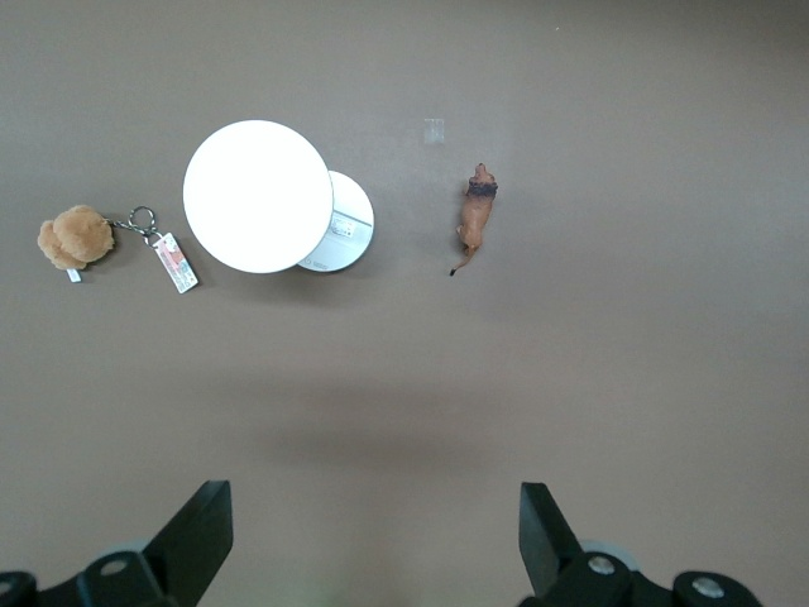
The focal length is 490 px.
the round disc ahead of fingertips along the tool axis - 23.0 cm
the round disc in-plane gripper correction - 10.9 cm to the left, 13.1 cm up
